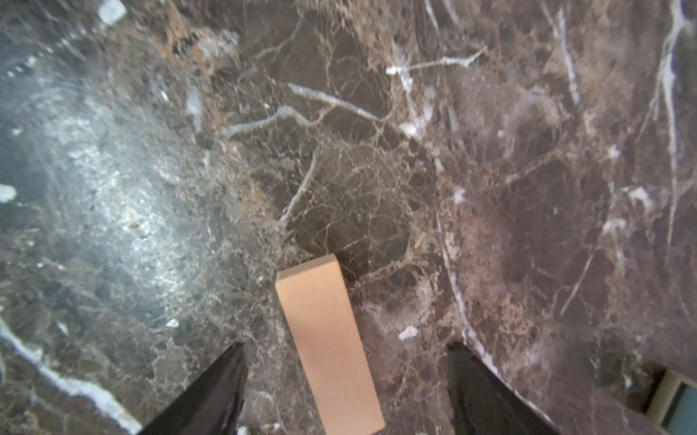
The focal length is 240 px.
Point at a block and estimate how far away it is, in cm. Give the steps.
Position in the image: (310, 286)
Opposite edges: (300, 359), (360, 341)
Size in pixels = √((360 - 300)² + (359 - 341)²) = 63 px
True size ≈ 2.9 cm
Distance from the camera = focal length × true size / size in pixels = 240 × 2.9 / 63 = 11.0 cm
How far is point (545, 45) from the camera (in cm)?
13.0
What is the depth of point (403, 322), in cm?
13.6
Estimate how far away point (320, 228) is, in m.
0.121
